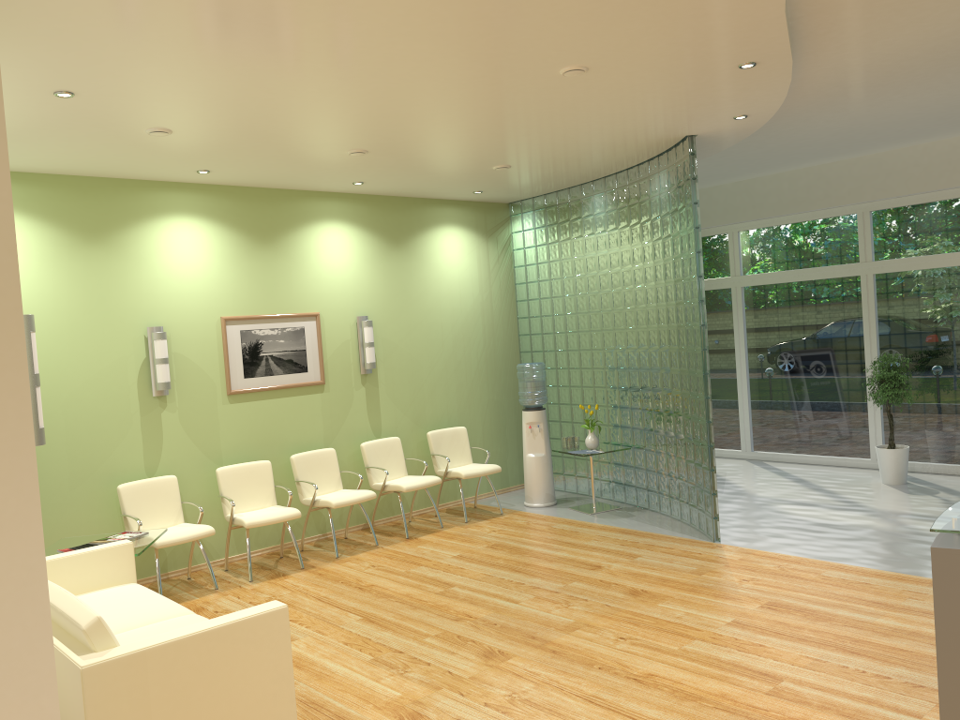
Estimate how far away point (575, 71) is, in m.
4.79
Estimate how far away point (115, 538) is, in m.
5.82
